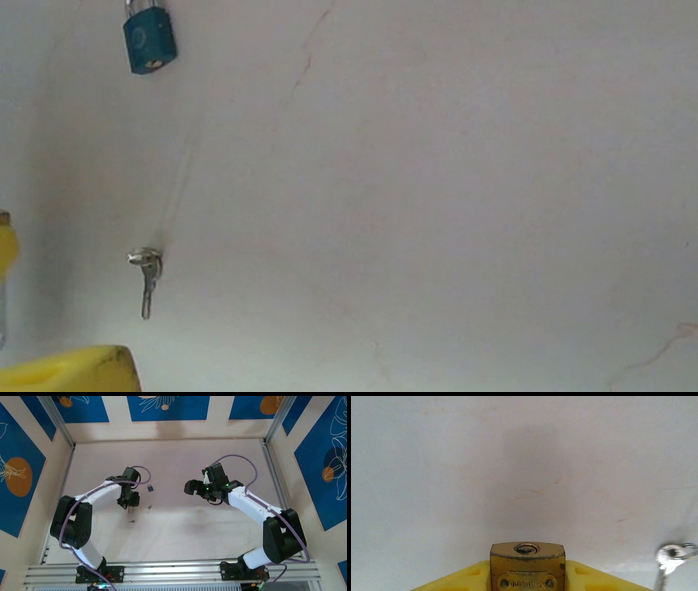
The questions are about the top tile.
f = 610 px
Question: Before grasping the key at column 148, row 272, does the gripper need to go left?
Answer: yes

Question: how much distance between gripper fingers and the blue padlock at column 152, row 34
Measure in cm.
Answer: ~24 centimeters

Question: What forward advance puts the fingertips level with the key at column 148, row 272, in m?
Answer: ~0.17 meters

